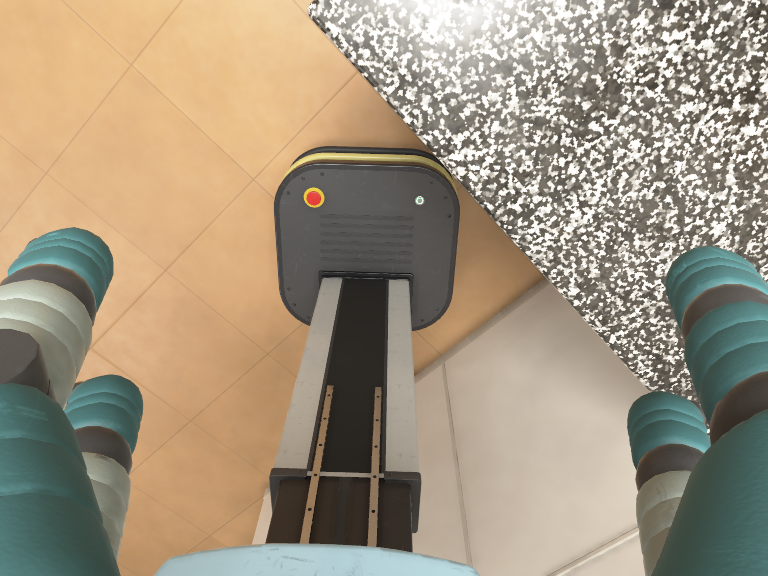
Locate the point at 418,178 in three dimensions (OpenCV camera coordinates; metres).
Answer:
(0.078, -0.247, 1.266)

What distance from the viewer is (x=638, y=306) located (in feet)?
2.176

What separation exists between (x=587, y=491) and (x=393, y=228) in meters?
0.686

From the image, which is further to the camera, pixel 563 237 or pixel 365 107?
pixel 365 107

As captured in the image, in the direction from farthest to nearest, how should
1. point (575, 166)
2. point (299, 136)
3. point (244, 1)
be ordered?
point (299, 136) > point (244, 1) > point (575, 166)

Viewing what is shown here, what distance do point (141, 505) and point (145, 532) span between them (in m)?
0.146

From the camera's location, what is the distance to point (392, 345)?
1097mm

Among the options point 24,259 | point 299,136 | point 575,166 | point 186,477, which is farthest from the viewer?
point 186,477

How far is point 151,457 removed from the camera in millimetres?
1987

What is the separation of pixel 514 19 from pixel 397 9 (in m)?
0.111

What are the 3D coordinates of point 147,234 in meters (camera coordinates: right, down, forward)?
(-0.676, -0.153, 1.603)

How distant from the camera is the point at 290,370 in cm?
180.7

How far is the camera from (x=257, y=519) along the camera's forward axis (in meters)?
2.118

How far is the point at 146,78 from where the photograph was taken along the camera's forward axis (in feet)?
4.632

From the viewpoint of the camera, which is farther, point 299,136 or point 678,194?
point 299,136

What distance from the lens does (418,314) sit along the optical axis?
142.3 cm

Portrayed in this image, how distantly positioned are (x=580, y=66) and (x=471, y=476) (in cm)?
98.0

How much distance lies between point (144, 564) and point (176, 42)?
1.972 m

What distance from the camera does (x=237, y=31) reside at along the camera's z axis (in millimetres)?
1359

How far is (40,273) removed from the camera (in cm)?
9.6

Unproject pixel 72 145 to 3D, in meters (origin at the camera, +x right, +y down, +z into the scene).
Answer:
(-0.829, -0.379, 1.491)

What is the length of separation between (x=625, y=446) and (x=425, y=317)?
563 millimetres

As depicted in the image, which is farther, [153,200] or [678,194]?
[153,200]
